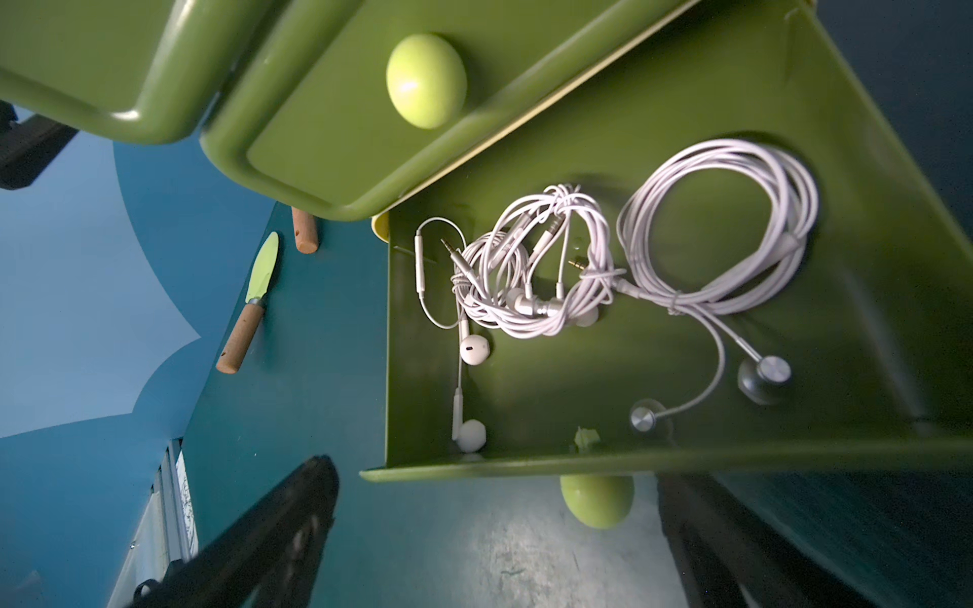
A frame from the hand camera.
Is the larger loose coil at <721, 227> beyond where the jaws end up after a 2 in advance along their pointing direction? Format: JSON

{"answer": true}

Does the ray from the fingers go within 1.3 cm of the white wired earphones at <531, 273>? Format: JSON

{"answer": false}

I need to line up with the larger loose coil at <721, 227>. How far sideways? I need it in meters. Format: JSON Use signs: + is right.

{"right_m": 0.088}

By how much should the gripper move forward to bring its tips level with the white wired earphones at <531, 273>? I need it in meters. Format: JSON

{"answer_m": 0.103}

